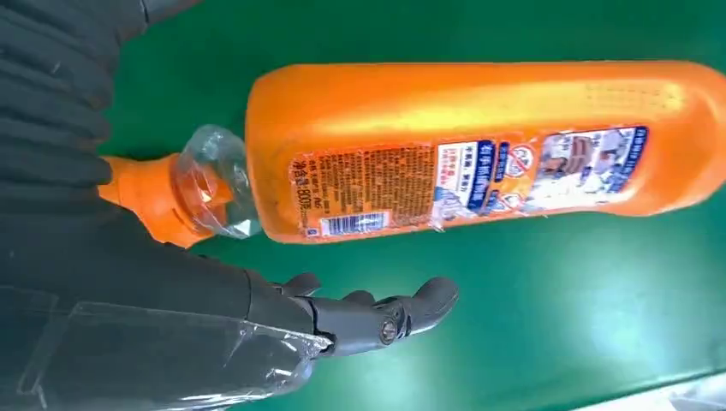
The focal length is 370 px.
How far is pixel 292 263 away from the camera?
31.8 centimetres

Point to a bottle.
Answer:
(480, 145)
